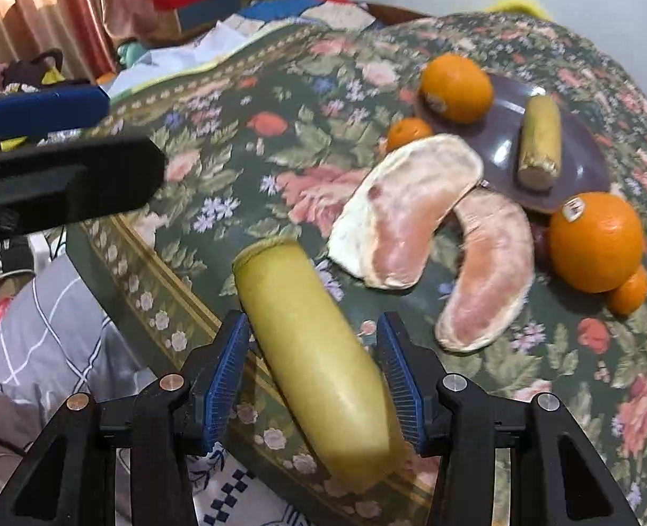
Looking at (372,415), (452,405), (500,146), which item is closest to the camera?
(452,405)

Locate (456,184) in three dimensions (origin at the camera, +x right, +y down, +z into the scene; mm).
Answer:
(77, -44, 175)

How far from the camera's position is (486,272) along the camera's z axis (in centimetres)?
14.9

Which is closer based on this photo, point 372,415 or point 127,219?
point 372,415

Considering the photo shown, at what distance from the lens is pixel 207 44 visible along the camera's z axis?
2.155 feet

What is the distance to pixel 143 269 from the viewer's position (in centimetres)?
17.7

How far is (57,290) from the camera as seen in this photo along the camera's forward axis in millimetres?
264

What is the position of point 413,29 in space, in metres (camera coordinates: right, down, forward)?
(0.177, -0.434, 0.488)

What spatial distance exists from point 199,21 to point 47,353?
3.480 feet

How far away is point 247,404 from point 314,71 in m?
0.279

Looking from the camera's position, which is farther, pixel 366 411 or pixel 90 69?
pixel 90 69

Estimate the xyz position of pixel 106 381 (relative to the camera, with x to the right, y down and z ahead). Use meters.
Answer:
(-0.199, 0.114, 0.242)

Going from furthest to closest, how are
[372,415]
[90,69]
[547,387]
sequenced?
1. [90,69]
2. [547,387]
3. [372,415]

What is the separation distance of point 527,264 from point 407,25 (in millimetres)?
607

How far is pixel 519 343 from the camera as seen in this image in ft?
0.478

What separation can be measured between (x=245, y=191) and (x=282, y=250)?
71 mm

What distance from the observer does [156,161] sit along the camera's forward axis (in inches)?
2.63

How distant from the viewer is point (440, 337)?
14.1 cm

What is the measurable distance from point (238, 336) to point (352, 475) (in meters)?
0.062

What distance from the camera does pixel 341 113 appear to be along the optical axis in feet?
0.801

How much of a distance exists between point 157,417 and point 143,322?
0.128m

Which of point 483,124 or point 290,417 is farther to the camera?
point 483,124

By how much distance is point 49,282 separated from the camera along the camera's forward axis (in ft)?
0.890
